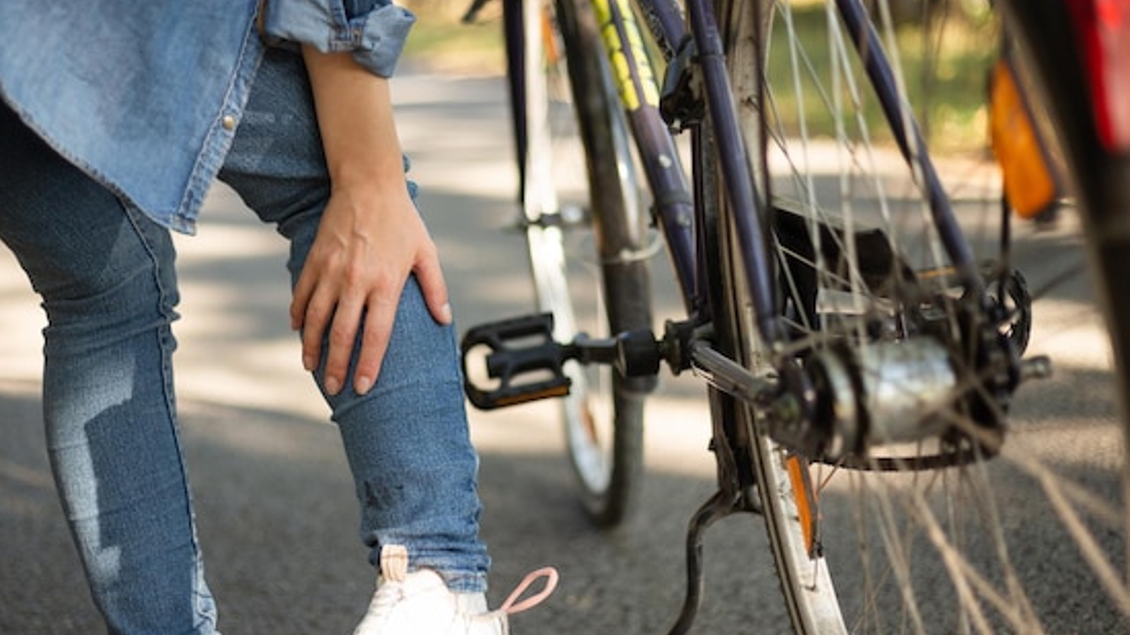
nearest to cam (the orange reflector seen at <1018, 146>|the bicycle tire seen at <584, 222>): orange reflector
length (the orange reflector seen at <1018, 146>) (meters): 0.09
